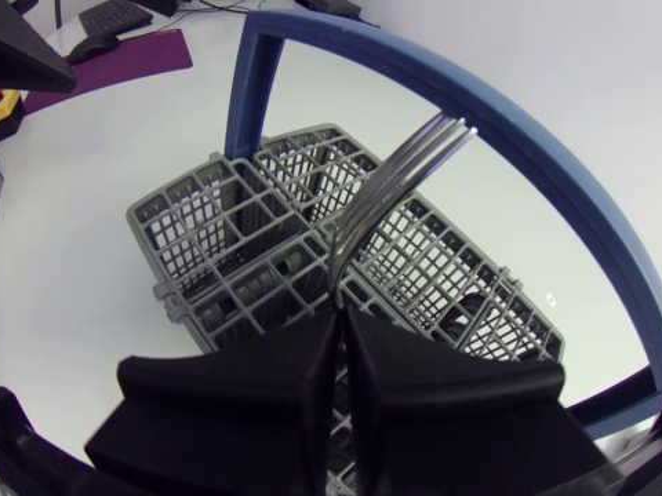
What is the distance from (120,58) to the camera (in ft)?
1.382

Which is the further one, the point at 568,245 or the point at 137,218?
the point at 568,245

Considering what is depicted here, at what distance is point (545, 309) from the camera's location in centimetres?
31.8

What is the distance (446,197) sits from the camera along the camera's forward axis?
15.06 inches

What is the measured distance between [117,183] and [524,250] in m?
0.507

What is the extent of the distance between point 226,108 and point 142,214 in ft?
0.981

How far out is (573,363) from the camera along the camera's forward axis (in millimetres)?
280

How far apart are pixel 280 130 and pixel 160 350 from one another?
0.297m

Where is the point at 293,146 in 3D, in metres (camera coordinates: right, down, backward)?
(-0.024, -0.063, -0.188)

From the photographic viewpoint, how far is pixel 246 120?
144mm

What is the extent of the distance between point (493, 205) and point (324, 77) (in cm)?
35.7

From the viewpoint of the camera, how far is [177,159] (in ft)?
1.037

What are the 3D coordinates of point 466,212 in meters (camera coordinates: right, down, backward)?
(0.175, -0.044, -0.378)

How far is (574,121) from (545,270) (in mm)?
327

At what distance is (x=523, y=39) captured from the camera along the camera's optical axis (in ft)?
1.447

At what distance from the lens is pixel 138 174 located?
11.49 inches

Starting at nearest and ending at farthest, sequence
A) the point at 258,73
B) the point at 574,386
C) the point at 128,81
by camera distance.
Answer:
1. the point at 258,73
2. the point at 574,386
3. the point at 128,81

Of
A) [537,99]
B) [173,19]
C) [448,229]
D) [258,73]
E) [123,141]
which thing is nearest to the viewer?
[258,73]

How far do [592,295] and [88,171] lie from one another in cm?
70.7

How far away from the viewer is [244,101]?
0.425ft

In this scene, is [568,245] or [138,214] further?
[568,245]

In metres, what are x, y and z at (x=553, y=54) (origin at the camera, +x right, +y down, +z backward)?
(0.426, -0.369, -0.402)

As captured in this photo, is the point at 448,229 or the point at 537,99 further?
the point at 537,99
